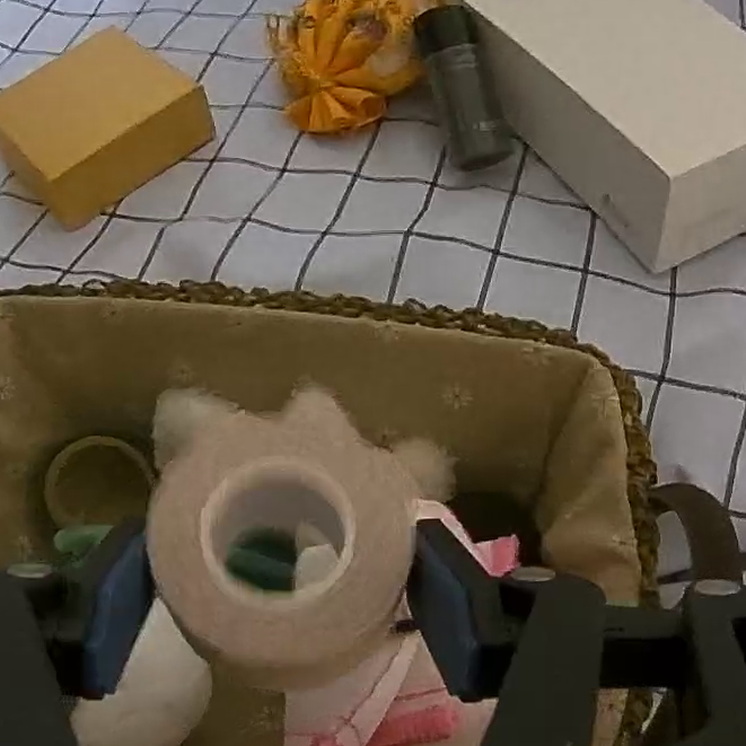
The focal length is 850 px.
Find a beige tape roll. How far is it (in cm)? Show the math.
Pixel: (291, 471)
Endpoints: (185, 449), (383, 636)
Size in pixels = sqrt((383 - 185)**2 + (636 - 449)**2) = 272 px
True size ~ 4.0 cm
Distance = focal length * true size / size in pixels = 850 * 4.0 / 272 = 12.5 cm
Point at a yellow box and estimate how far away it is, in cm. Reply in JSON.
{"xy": [103, 114], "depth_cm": 36.4}
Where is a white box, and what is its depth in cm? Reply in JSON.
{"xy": [667, 119], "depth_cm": 27.0}
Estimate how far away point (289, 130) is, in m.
0.384
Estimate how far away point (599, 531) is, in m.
0.218
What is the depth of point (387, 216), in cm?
33.4
